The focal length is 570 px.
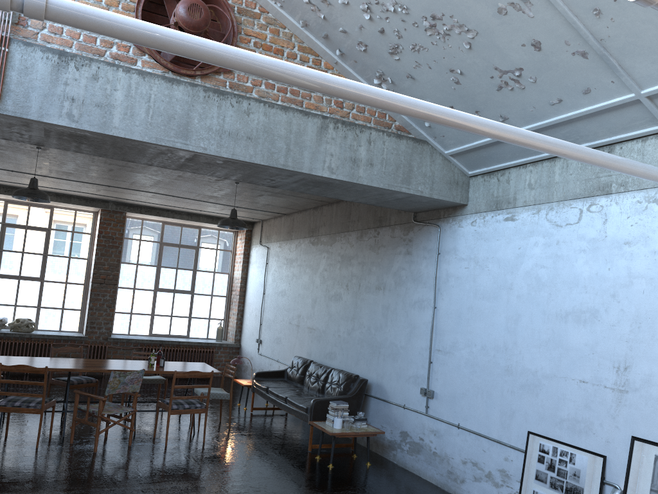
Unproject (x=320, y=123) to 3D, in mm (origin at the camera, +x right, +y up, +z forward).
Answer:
(-94, 1329, 6154)

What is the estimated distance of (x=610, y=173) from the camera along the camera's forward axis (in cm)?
525

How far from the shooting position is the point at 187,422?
8.99 metres

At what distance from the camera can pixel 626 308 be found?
4939 millimetres

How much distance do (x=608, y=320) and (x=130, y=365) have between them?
6.42m

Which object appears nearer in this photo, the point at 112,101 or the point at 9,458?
the point at 112,101

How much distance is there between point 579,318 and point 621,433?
41.8 inches

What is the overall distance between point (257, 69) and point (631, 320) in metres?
4.03

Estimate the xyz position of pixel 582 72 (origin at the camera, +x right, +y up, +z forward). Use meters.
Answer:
(2.09, 1.44, 4.71)

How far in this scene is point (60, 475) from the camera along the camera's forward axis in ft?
19.9

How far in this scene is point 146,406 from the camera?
989 centimetres

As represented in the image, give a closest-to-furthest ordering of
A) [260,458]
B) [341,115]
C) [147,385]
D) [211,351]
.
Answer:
[341,115]
[260,458]
[147,385]
[211,351]

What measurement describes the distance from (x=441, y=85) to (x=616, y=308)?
2689 mm

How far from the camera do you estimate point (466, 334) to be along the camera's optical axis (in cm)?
674

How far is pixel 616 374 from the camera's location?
495cm

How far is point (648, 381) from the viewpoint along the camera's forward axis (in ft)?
15.4

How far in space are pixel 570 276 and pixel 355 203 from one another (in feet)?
15.3

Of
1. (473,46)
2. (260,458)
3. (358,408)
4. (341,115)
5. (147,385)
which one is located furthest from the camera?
(147,385)

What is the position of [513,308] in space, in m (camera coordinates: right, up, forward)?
(1.98, -0.66, 6.13)

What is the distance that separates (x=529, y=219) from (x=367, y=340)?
3.54 meters

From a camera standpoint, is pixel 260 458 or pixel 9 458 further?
pixel 260 458

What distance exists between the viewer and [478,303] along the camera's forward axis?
663cm

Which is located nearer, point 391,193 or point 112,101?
point 112,101
